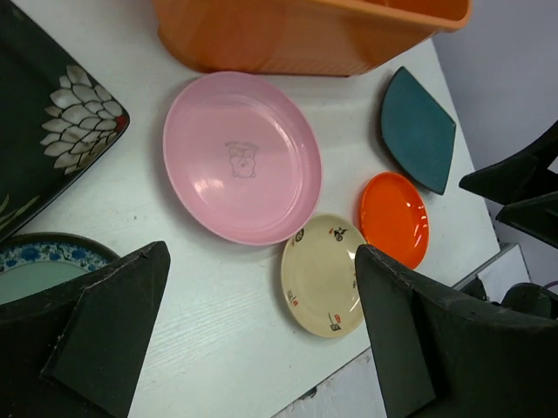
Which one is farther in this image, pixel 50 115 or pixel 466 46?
pixel 466 46

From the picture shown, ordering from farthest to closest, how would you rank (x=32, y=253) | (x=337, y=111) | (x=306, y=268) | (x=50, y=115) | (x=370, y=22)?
1. (x=337, y=111)
2. (x=306, y=268)
3. (x=370, y=22)
4. (x=50, y=115)
5. (x=32, y=253)

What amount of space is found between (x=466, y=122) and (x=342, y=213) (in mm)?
464

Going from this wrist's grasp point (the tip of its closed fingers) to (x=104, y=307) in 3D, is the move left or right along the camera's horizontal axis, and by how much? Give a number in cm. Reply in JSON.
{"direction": "left", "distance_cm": 4.2}

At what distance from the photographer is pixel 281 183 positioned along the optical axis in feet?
1.399

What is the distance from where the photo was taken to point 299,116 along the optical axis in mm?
430

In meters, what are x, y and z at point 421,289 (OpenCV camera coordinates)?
(0.039, 0.020, 0.090)

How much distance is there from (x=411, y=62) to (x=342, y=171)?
31.8cm

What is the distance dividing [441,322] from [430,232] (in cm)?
55.4

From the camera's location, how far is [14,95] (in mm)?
279

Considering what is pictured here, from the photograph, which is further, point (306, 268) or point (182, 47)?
point (306, 268)

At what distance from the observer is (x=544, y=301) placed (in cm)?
46.2

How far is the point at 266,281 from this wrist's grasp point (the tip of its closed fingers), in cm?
25.0

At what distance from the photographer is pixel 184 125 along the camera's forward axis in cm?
36.5

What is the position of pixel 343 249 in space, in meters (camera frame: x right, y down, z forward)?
(0.094, 0.049, 0.455)

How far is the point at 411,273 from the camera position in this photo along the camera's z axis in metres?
0.104

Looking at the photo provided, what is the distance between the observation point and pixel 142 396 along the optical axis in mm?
303

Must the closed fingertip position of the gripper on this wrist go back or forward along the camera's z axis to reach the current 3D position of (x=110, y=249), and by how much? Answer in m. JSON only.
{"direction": "forward", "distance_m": 0.150}

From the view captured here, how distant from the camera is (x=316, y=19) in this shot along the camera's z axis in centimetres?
31.4

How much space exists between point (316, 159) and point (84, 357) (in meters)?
0.377

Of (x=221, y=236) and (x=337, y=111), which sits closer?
(x=221, y=236)

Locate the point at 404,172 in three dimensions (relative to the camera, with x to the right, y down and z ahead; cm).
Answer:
(22.0, -6.6, 56.7)

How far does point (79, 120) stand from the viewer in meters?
0.302

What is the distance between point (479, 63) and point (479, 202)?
0.285 m

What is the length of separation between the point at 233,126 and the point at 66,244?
0.214m

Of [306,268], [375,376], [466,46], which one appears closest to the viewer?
[306,268]

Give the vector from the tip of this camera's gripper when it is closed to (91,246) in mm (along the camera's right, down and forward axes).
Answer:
(-150, 12, 141)
